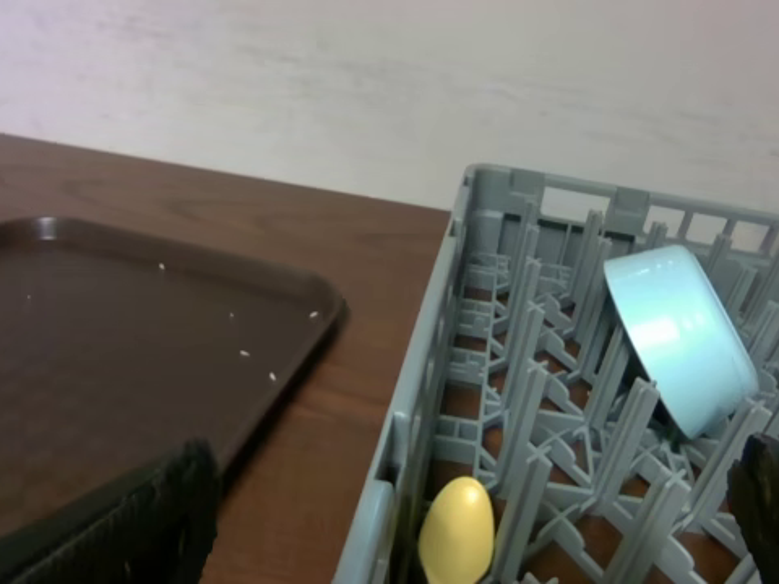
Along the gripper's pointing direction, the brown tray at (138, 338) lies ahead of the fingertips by 9 inches.
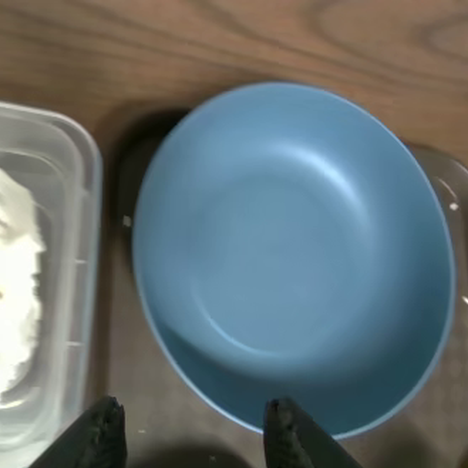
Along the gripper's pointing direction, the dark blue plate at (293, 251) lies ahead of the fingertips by 8 inches.
